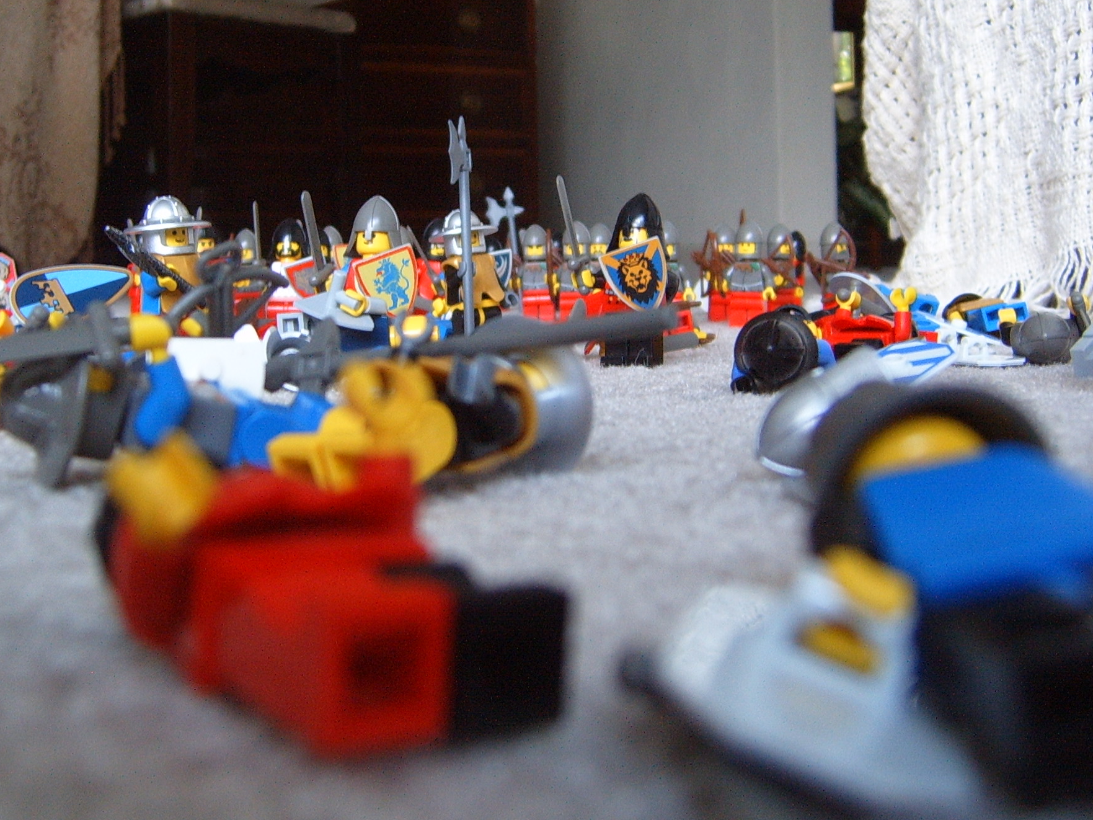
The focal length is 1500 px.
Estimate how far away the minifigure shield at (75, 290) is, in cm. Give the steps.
Edge pixels: (8, 300), (129, 279)
Real size ≈ 2.7 cm
Size in the image = √((129 − 8)² + (300 − 279)²) = 123 px
Depth = focal length × real size ÷ size in the image = 1500 × 2.7 ÷ 123 = 32.9 cm
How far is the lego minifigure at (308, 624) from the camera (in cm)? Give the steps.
Edge pixels: (130, 630), (562, 591)
Real size ≈ 3.0 cm
Size in the image = √((562 − 130)² + (630 − 591)²) = 434 px
Depth = focal length × real size ÷ size in the image = 1500 × 3.0 ÷ 434 = 10.4 cm
